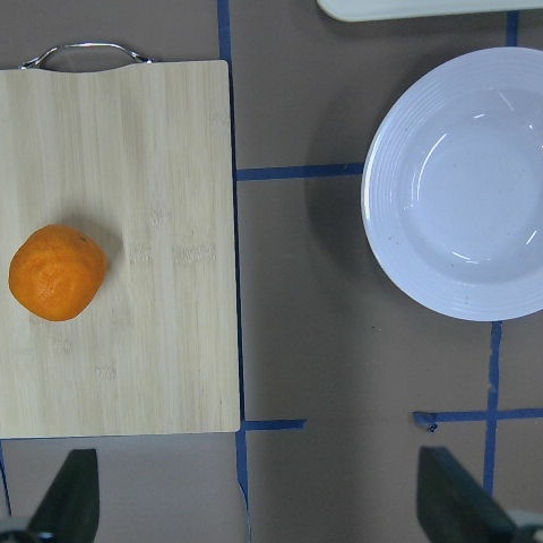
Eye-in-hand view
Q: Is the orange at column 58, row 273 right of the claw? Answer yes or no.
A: no
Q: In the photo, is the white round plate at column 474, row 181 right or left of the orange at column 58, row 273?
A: right
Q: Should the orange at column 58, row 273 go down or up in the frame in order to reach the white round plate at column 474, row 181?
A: up
